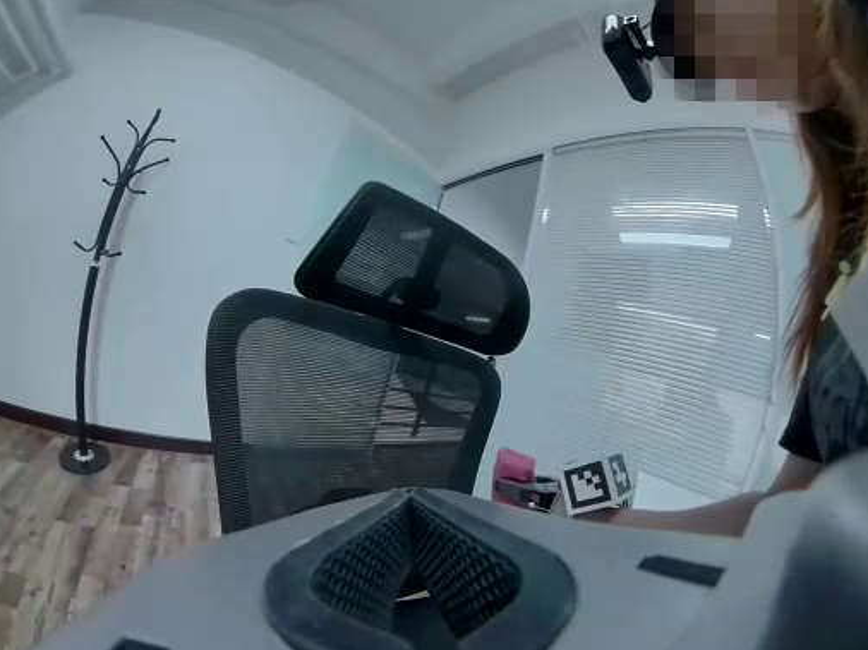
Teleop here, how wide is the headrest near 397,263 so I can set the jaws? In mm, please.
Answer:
about 173 mm
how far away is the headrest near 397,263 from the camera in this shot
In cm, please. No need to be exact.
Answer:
about 34 cm
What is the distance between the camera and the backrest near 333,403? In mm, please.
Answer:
about 373 mm
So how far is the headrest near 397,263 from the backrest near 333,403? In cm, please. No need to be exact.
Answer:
about 22 cm
